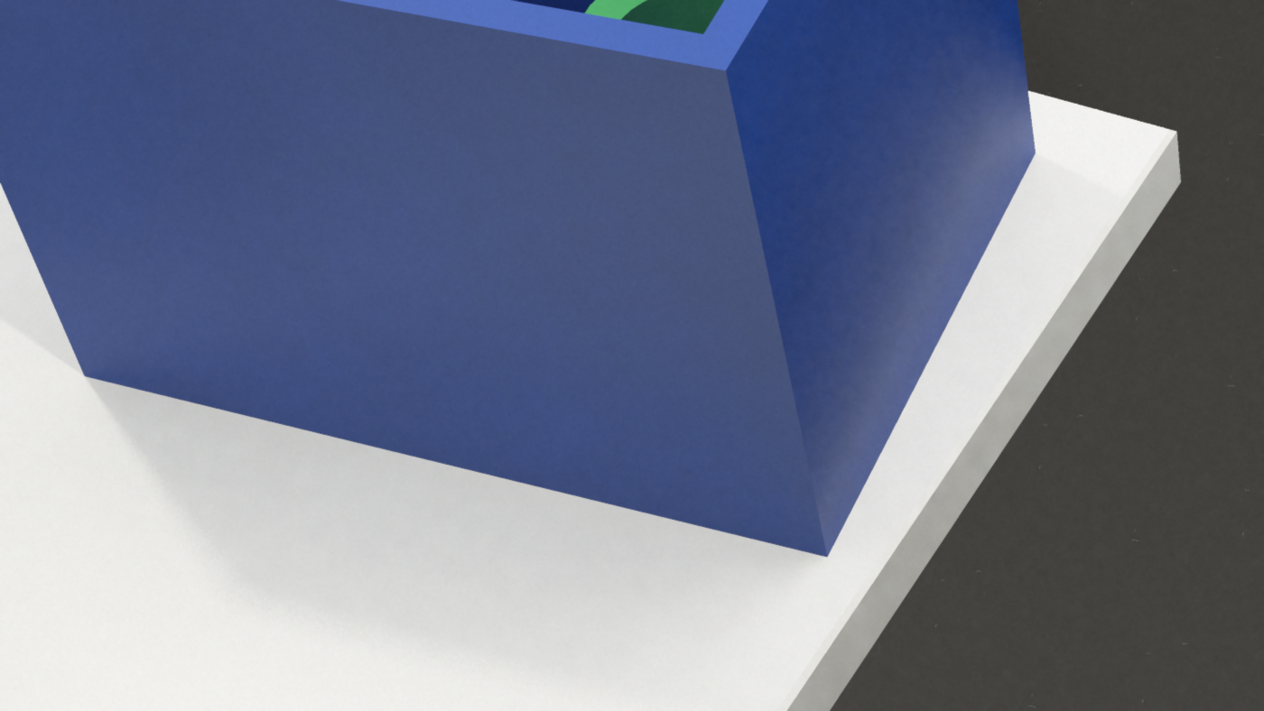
Depth of the spot at pixel (x=779, y=488) from the viewer in mm? Answer: approx. 1090 millimetres
Give the depth of the spot at pixel (x=456, y=709) relative to the camera. (Unit: mm) Answer: approx. 1091 millimetres
How far away from the viewer does the spot at pixel (x=310, y=244) sit in mm? Answer: approx. 1103 millimetres
From where the camera is, is the spot at pixel (x=684, y=45) the more distant one compared to the spot at pixel (x=51, y=283)? Write 1 for yes and 0 for no. Answer: 0
Tell me how far into the scene the spot at pixel (x=329, y=401) sits, measured from the camera. (Unit: mm) Answer: approx. 1169 millimetres
distance from camera to the spot at pixel (x=206, y=81) in mm? Answer: approx. 1062 millimetres
Next, the distance between the spot at pixel (x=456, y=709) and the spot at pixel (x=779, y=488). (Unit: mm) Answer: approx. 129 millimetres
